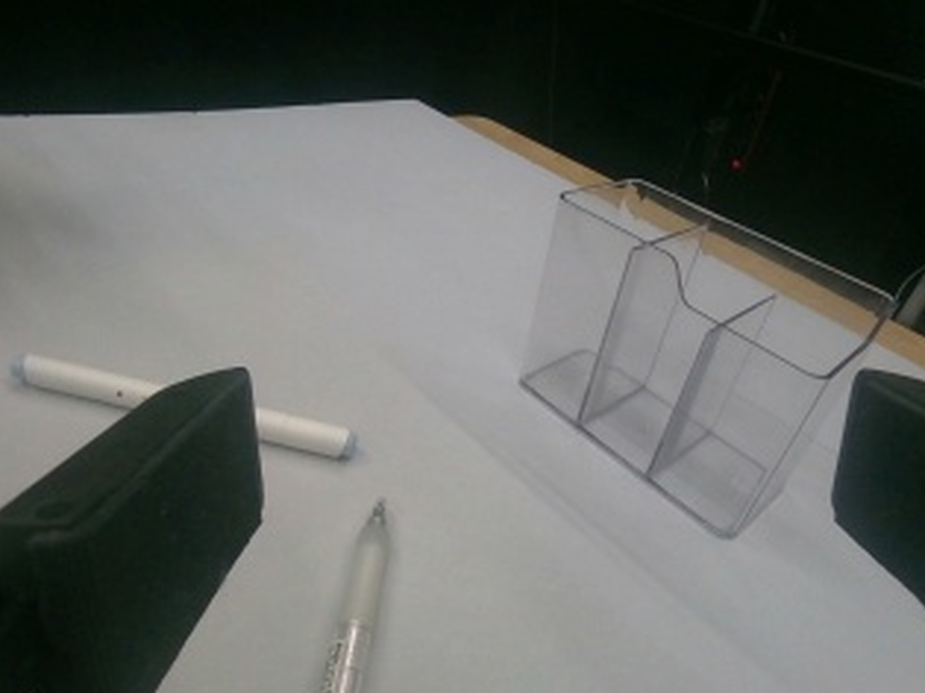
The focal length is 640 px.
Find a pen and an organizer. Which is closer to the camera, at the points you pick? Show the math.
Pen: at (66, 377), depth ≈ 26.4 cm
Organizer: at (700, 330), depth ≈ 24.0 cm
Compare the depths: 24.0 < 26.4
Closer: organizer
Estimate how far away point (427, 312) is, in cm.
37.0
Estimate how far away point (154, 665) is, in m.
0.065
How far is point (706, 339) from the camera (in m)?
0.233
